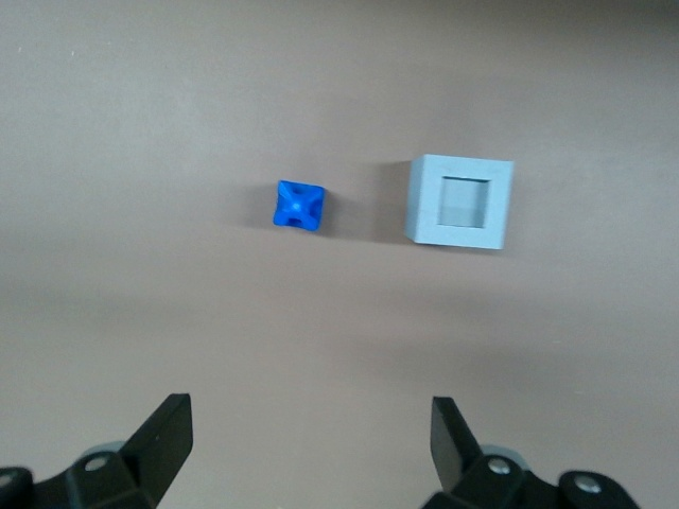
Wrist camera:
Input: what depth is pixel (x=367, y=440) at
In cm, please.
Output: 53.5
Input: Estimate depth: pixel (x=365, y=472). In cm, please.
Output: 54.1
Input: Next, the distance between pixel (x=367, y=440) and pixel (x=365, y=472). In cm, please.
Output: 4.6
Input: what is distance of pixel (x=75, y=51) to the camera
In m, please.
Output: 0.458
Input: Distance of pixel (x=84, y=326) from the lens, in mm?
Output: 504
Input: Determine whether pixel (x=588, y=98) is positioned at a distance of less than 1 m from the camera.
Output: Yes.
